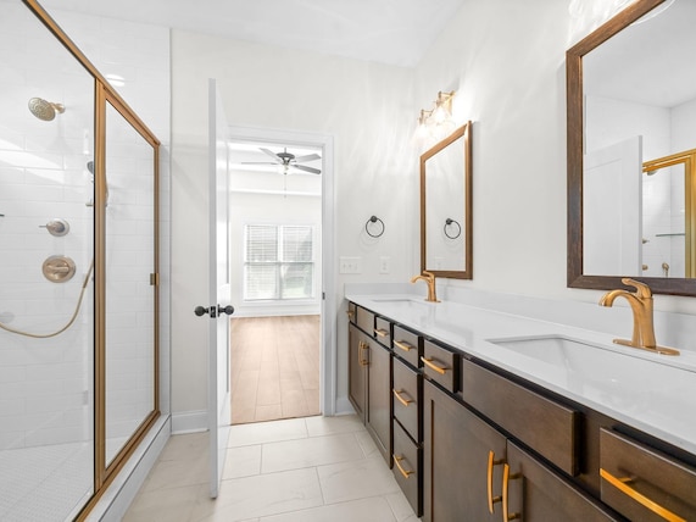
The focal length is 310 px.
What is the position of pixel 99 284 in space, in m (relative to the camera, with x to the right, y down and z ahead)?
(-1.18, 0.11, 1.42)

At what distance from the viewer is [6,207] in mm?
1120

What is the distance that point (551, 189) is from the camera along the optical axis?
4.28 ft

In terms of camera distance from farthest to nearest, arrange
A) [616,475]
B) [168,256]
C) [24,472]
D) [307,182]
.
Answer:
[307,182] > [168,256] > [24,472] > [616,475]

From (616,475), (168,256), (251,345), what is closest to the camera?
(616,475)

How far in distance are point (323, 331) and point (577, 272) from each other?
1567 mm

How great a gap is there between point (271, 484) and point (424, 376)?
1013 mm

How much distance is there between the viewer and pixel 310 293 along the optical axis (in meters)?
6.29

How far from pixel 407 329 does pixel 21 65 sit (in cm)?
182

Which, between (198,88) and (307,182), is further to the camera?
(307,182)

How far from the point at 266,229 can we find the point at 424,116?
4472mm

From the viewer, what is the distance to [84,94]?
4.44 feet

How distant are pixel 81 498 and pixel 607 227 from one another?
2.27 metres

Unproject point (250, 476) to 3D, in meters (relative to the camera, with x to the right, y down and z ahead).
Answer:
(-0.51, 1.11, 1.58)

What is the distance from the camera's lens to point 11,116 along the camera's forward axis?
1154 millimetres

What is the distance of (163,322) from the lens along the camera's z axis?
201 cm

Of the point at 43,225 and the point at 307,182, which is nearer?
the point at 43,225

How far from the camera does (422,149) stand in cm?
234

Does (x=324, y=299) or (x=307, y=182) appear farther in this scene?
(x=307, y=182)

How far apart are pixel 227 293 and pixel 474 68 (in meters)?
1.93

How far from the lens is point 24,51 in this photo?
3.68 ft

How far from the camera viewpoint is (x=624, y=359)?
0.91 meters

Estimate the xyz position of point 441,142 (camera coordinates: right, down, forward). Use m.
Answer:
(0.61, -0.78, 2.03)
